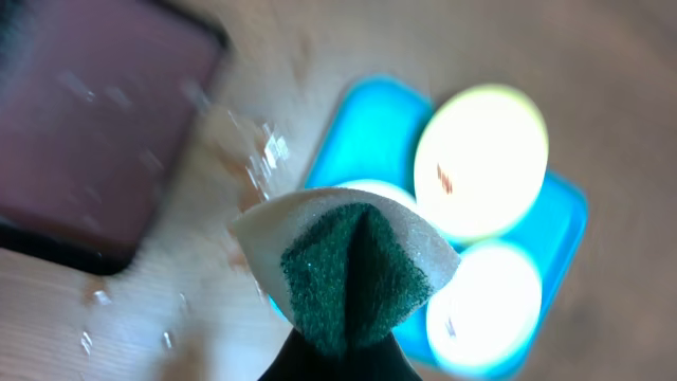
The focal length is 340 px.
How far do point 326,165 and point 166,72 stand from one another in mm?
192

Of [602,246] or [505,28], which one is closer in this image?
[505,28]

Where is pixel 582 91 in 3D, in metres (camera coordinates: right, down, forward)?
(0.348, -0.144, 0.488)

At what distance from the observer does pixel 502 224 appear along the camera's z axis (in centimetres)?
47.4

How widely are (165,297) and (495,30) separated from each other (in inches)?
20.30

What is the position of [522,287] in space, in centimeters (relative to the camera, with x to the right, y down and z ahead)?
(27.1, 14.2, 50.7)

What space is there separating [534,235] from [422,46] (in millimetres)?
317

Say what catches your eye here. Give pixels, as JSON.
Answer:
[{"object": "white plate", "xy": [372, 191]}]

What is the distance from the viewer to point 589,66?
485 millimetres

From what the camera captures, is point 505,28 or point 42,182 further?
point 505,28

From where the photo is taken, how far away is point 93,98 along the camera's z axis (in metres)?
0.332

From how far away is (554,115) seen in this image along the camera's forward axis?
48.2 centimetres

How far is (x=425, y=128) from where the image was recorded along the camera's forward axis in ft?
1.408

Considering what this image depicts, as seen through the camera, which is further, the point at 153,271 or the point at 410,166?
the point at 410,166

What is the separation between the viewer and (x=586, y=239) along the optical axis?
1.752 feet

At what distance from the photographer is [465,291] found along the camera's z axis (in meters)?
0.483

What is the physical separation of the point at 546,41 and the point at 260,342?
21.33 inches

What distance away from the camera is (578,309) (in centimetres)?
55.3
